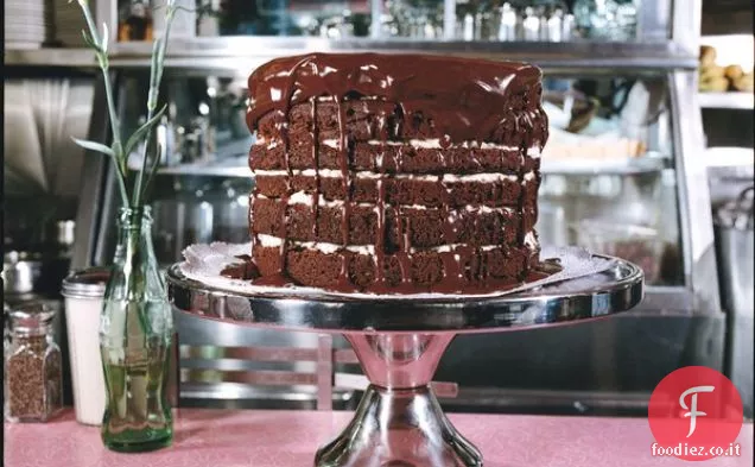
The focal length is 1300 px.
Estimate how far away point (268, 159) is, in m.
1.035
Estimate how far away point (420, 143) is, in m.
0.985
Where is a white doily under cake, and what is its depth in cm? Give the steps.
Location: (229, 253)
Endpoints: (183, 271), (607, 267)
Size in pixels = √((607 - 183)² + (271 - 267)²) = 424 px
Actual size ≈ 34.8 cm
Depth = focal length · actual size / size in pixels = 1300 · 34.8 / 424 = 106.7 cm
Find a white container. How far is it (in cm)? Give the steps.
Location: (86, 341)
Endpoints: (83, 271), (88, 424)
Size in pixels = √((88 - 83)² + (424 - 271)²) = 153 px
Actual size ≈ 13.1 cm
Depth = focal length · actual size / size in pixels = 1300 · 13.1 / 153 = 111.3 cm
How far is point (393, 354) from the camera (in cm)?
100.9
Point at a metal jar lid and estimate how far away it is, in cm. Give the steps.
Location: (86, 283)
Endpoints: (62, 290), (109, 276)
Size in pixels = √((109 - 62)² + (290 - 276)²) = 49 px
Actual size ≈ 4.3 cm
Depth = focal length · actual size / size in pixels = 1300 · 4.3 / 49 = 114.1 cm
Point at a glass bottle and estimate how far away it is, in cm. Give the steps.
Location: (135, 342)
Endpoints: (133, 209), (138, 449)
Size in pixels = √((138 - 133)² + (449 - 209)²) = 240 px
Actual size ≈ 19.5 cm
Depth = focal length · actual size / size in pixels = 1300 · 19.5 / 240 = 105.6 cm
